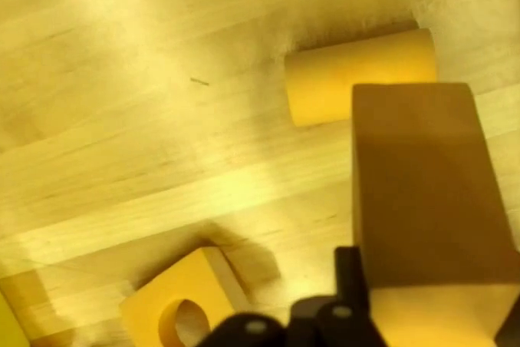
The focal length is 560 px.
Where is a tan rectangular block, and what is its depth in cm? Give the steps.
Position in the image: (429, 190)
Opposite edges: (358, 251), (506, 215)
Size in the image = sqrt((506 - 358)^2 + (251 - 215)^2) = 152 px
Real size: about 3.9 cm
Depth = focal length * real size / size in the image = 560 * 3.9 / 152 = 14.4 cm
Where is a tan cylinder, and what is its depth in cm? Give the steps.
Position in the image: (331, 78)
Opposite edges: (285, 92), (436, 63)
Size in the image = sqrt((436 - 285)^2 + (92 - 63)^2) = 154 px
Real size: about 7.5 cm
Depth = focal length * real size / size in the image = 560 * 7.5 / 154 = 27.3 cm
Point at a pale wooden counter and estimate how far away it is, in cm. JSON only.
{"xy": [125, 171], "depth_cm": 34.2}
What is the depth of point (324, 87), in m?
0.28
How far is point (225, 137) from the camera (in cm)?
33.1
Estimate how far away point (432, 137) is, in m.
0.16
